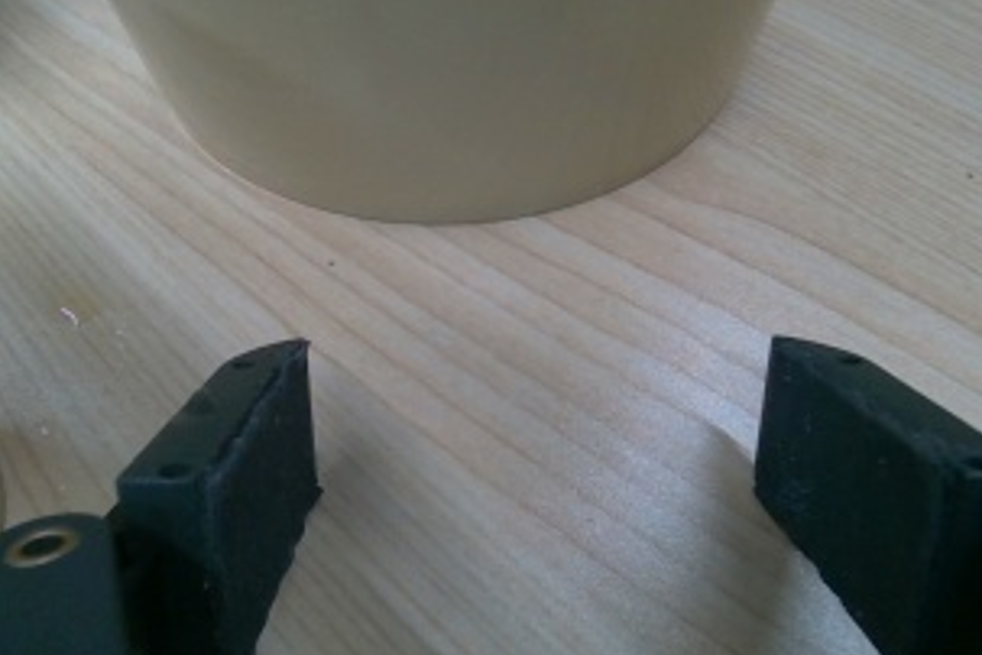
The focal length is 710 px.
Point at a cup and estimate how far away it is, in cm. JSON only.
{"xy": [426, 82], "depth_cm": 10.2}
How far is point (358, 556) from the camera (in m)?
0.100
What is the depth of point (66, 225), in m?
0.130
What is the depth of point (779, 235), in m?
0.129
